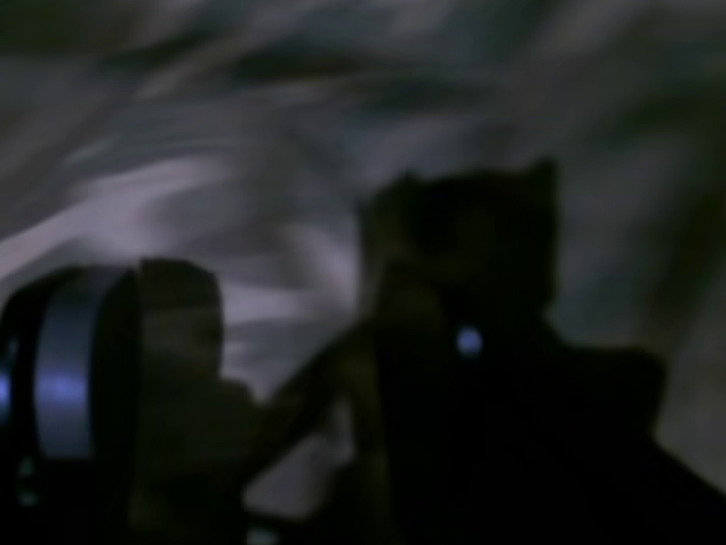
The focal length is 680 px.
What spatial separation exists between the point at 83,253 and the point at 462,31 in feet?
0.361

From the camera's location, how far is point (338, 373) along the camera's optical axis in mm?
165

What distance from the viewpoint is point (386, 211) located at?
6.77 inches

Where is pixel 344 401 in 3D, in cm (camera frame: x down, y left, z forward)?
(3.1, 0.5, 16.4)

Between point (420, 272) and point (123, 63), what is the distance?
93 millimetres

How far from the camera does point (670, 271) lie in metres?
0.175

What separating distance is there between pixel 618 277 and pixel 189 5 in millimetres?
126

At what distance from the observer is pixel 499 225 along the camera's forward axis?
174 mm

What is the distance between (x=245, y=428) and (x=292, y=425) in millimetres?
11

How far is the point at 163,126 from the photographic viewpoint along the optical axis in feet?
0.562

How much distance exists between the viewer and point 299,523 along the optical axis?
15.9cm

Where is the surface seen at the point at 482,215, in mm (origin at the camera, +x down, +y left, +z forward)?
(-13, -28, 174)

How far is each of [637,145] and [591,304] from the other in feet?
0.132

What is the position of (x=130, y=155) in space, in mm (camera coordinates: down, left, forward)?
(-30, 59, 169)

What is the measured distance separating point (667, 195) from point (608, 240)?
1.7 cm

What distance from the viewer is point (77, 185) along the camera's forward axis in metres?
0.167

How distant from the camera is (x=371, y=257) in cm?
17.0

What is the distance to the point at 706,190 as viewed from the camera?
0.179m
